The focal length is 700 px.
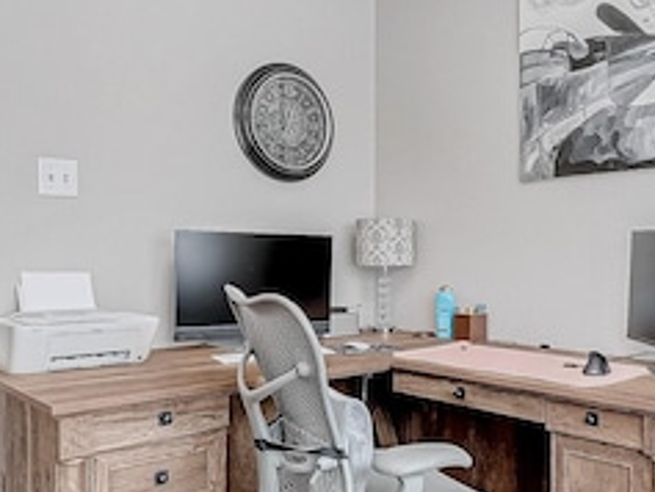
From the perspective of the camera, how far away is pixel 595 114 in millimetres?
2472

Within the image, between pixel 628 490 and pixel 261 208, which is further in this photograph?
pixel 261 208

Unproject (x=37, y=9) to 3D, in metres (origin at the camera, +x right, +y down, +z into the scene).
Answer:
(-0.97, -0.81, 2.54)

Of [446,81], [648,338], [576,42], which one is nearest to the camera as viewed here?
[648,338]

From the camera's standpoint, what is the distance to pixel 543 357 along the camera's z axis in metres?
2.39

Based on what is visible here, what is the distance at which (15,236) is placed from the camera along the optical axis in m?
2.49

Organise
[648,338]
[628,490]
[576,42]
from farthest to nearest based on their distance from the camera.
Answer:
[576,42] → [648,338] → [628,490]

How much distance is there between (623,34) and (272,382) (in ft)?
5.69

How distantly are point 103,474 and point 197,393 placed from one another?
303 millimetres

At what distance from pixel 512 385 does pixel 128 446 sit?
3.53ft

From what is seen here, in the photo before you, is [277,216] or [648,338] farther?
[277,216]

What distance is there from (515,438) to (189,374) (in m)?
1.33

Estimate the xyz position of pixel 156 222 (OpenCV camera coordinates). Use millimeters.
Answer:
(-637, -91, 2801)

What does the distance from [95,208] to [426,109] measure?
1478 mm

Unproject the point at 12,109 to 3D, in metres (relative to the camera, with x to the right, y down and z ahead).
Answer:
(-1.03, -0.46, 2.49)

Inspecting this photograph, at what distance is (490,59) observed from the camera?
2.88 metres

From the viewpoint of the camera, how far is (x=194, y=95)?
2908 millimetres

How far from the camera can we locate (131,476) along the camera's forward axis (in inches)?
75.7

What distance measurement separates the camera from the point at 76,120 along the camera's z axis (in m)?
2.62

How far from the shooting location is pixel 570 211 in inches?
102

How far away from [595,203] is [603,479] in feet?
3.47

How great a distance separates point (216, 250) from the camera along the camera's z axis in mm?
2711

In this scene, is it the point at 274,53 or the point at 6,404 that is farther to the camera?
the point at 274,53
